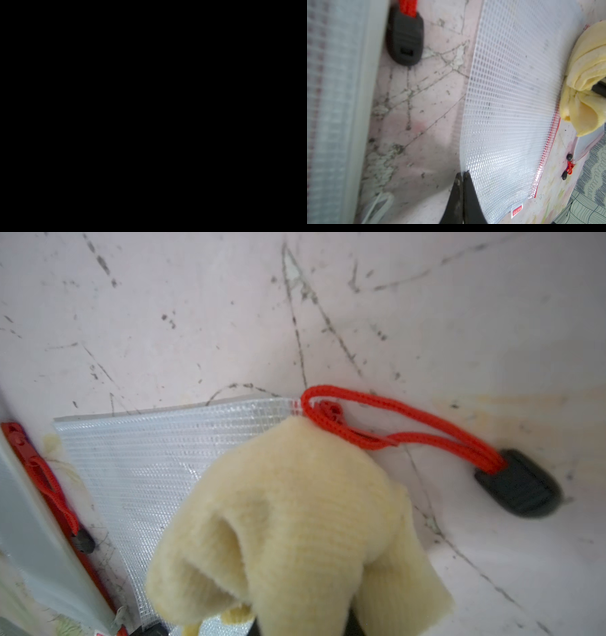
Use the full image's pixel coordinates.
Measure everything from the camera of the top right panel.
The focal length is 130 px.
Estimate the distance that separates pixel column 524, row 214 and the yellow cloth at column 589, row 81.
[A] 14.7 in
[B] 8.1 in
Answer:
B
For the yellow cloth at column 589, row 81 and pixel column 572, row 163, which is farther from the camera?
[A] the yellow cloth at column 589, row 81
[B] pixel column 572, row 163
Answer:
B
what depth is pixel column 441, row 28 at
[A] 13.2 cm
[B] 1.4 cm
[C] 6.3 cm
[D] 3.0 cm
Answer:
C
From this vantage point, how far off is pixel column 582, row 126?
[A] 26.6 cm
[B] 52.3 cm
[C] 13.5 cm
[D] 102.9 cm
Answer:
C
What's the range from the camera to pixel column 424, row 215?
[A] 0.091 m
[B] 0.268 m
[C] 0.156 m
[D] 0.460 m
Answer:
A
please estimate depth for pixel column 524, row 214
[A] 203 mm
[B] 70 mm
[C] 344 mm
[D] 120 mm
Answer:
A
